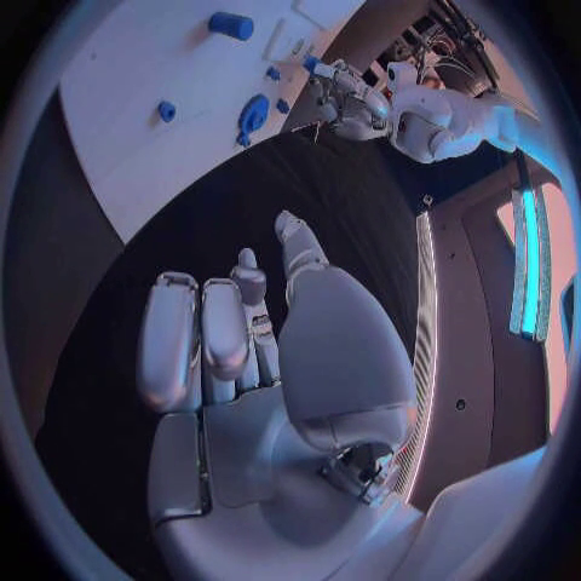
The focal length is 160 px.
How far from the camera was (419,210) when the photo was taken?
2024 millimetres

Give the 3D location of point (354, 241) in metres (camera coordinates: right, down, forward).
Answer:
(0.435, -0.251, 0.972)

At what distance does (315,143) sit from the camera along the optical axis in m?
1.054

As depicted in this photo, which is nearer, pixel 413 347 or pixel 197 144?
pixel 197 144

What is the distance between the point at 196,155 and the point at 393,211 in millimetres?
1937

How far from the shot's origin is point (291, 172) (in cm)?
84.3

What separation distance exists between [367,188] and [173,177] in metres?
1.560

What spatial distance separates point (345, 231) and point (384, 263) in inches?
16.82

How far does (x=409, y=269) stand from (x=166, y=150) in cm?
183.0

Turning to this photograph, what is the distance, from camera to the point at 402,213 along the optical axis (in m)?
1.631

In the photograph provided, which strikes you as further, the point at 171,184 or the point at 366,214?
the point at 366,214

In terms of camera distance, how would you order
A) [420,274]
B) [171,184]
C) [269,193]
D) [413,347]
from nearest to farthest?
[171,184] → [269,193] → [413,347] → [420,274]

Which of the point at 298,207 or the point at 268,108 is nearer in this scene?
the point at 268,108

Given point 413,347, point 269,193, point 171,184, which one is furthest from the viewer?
point 413,347

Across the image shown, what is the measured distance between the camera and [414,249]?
1558mm

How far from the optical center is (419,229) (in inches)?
72.76

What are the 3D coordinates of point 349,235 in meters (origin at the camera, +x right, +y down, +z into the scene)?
(0.398, -0.277, 0.960)

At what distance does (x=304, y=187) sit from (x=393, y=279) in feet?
2.936

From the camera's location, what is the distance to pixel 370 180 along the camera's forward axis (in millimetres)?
1371

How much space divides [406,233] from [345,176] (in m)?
1.007

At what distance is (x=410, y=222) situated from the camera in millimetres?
1759

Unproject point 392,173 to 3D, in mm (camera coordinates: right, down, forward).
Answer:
(1622, -1420, 1920)

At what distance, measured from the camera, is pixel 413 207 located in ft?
6.787
